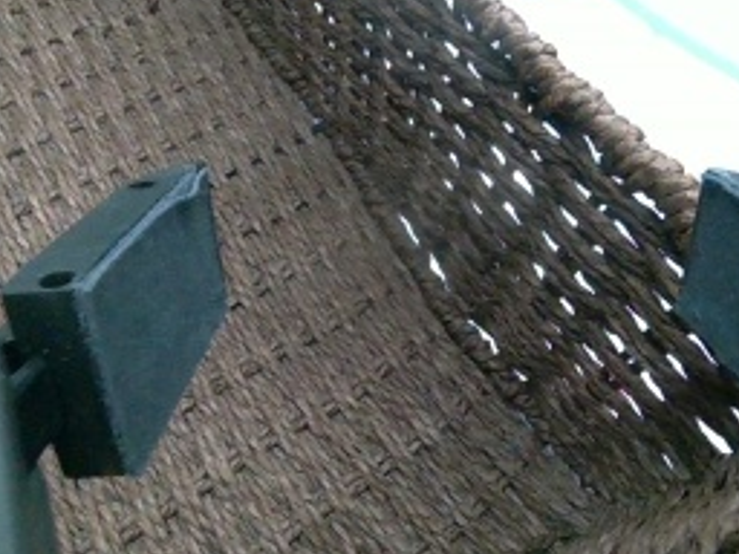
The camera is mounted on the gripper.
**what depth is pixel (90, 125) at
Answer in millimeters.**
Roughly 260 mm

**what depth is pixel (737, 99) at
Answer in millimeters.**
Roughly 304 mm

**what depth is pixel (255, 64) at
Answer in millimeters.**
Roughly 282 mm

